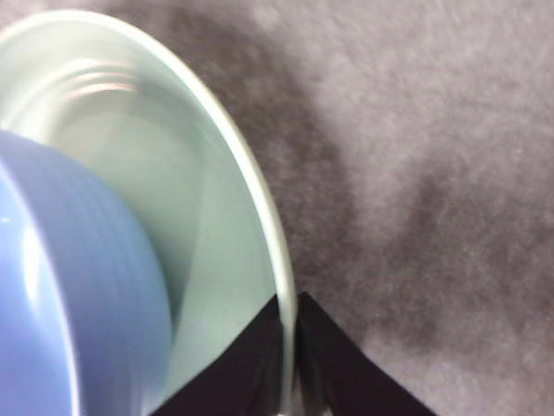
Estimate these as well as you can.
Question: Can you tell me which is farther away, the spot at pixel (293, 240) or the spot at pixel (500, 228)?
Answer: the spot at pixel (293, 240)

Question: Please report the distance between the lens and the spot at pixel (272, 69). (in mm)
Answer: approximately 131 millimetres

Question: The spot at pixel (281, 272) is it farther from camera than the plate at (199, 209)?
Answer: no

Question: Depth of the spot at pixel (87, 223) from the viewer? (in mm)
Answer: approximately 110 millimetres

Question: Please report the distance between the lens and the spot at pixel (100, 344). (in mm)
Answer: approximately 101 millimetres

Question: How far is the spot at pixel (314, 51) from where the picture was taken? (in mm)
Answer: approximately 124 millimetres

